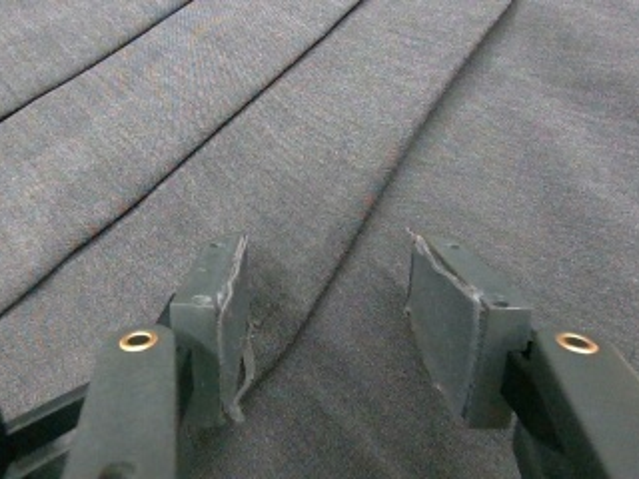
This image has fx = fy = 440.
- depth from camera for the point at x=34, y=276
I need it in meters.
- Estimated at 0.114 m.
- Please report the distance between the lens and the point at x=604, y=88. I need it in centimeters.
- Depth: 15.0 cm.
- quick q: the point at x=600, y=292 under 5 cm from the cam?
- no
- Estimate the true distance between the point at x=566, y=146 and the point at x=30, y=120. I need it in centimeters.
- Roughly 17.4 cm in a straight line.
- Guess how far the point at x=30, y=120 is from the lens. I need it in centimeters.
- The depth is 14.1 cm.
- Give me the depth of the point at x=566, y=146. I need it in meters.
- Roughly 0.138 m.
